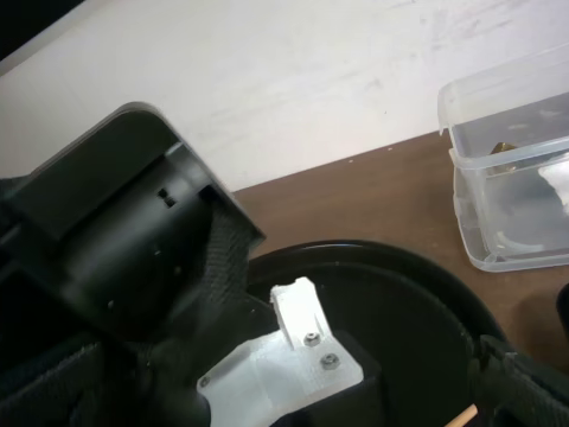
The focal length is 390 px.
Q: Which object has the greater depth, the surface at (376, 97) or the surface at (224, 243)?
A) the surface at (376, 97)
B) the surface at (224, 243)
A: A)
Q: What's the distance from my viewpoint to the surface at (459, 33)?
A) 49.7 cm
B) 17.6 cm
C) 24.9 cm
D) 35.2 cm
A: A)
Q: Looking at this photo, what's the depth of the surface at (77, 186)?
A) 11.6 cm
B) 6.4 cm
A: A)
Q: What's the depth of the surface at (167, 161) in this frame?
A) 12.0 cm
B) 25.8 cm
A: A)
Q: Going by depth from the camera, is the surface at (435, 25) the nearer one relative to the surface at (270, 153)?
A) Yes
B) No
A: A)
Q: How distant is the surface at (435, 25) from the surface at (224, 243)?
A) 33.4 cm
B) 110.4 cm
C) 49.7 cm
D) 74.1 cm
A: C)
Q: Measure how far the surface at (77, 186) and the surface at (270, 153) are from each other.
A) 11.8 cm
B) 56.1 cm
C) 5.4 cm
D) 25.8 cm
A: B)
